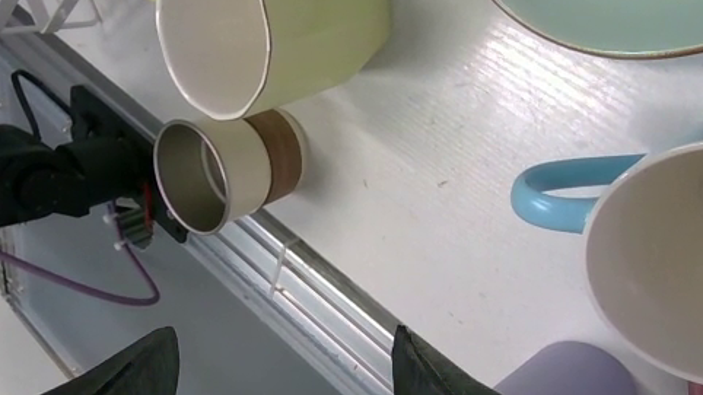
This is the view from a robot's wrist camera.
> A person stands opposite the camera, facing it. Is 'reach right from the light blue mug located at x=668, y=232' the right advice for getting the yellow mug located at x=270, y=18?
Yes
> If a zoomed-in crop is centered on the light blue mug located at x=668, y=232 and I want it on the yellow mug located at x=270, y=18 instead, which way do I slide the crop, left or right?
Left
